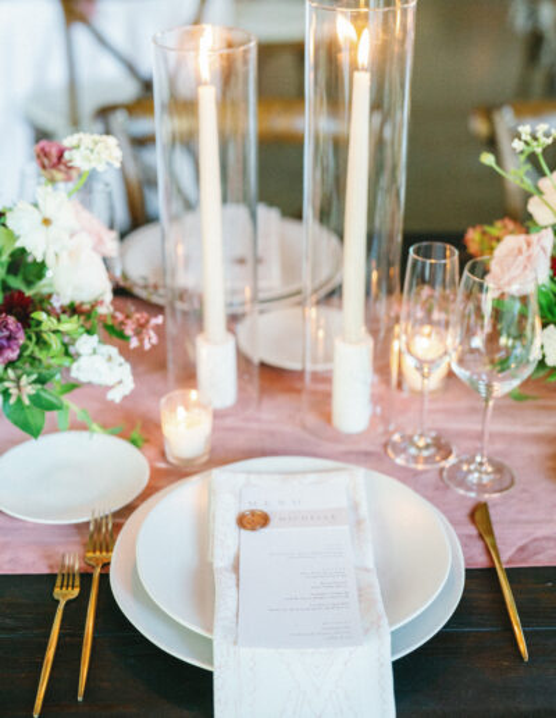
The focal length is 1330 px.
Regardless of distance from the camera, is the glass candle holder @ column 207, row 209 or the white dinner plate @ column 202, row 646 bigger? the glass candle holder
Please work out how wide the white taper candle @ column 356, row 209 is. 0.02 m
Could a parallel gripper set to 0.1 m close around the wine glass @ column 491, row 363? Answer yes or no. yes
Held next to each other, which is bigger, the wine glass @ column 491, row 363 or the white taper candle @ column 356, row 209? the white taper candle
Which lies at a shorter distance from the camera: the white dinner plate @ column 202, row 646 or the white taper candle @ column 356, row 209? the white dinner plate
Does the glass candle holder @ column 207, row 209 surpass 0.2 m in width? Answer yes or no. no
